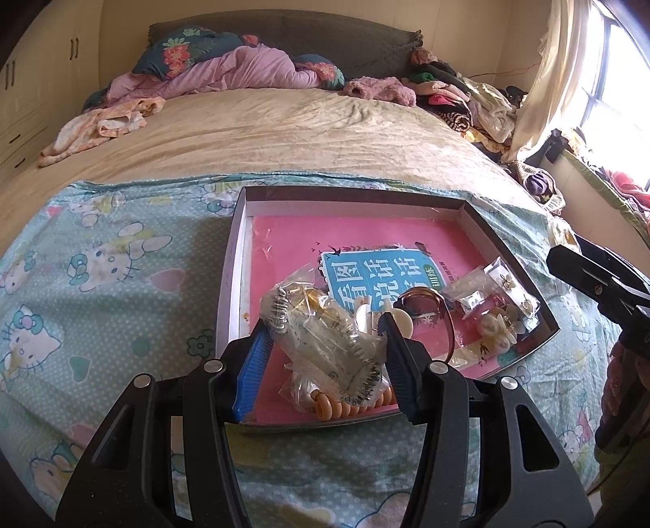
distance to the surface at (139,99) minus distance to the shallow box at (230,280): 43 centimetres
camera-to-surface at (484,245) distance: 28 centimetres
